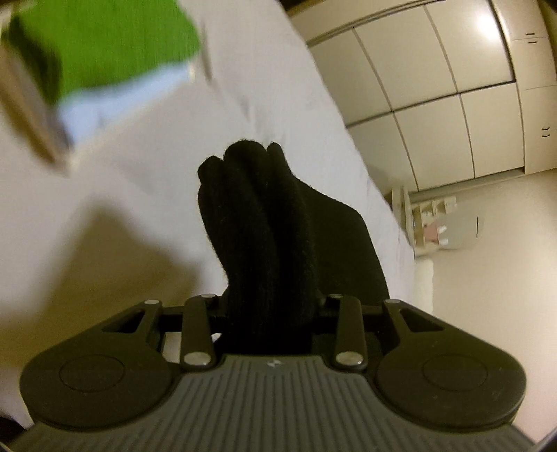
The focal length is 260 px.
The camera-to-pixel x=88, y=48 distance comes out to 165 mm.
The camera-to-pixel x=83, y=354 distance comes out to 50 mm.
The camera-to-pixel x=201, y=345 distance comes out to 66 mm.
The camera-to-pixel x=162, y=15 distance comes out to 251 mm.
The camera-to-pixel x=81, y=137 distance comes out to 214 mm.
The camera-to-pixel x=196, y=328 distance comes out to 76 mm.
